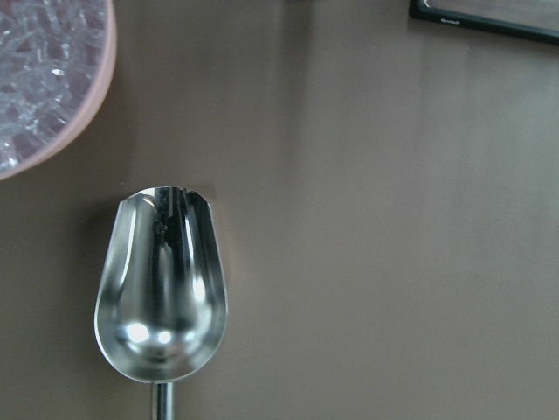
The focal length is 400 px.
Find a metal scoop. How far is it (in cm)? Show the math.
Position in the image: (162, 299)
Endpoints: (146, 382), (186, 190)
Size in the image = sqrt((186 - 146)^2 + (382 - 190)^2) = 196 px
Physical size: about 14.6 cm
Distance from the camera = focal length * physical size / size in the image = 400 * 14.6 / 196 = 29.8 cm
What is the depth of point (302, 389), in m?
0.355
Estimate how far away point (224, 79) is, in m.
0.329
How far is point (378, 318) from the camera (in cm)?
35.7
